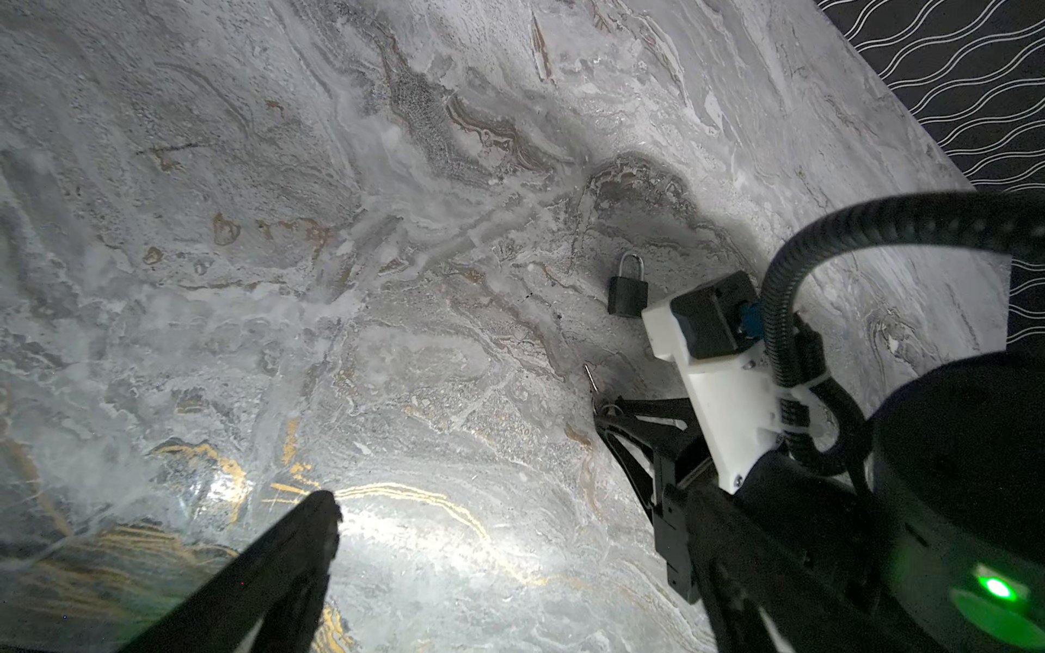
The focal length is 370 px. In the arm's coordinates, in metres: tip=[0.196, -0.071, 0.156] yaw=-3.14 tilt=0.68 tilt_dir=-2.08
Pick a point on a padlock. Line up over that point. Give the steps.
Padlock: pixel (629, 291)
Where the gripper would land: (422, 419)
Offset right in the image ≈ 0.155 m
Offset up in the image ≈ 0.084 m
Image right, in the arm's axes = (cos(yaw), sin(yaw)) = (cos(-3.14), sin(-3.14)) = (-1.000, -0.002)
Image up, in the arm's axes = (-sin(yaw), cos(yaw)) = (0.002, -1.000)
Move = offset right * image right + offset up * image up = 0.155 * (-1.000, -0.002) + 0.084 * (0.002, -1.000) = (-0.155, -0.084) m
Goal = tip + move = (0.196, -0.071) + (-0.155, -0.084) = (0.041, -0.155) m
Length of the move = sqrt((-0.155)^2 + (-0.084)^2) = 0.176 m
Lined up before moving (within 0.02 m)? 0.176 >= 0.02, so no
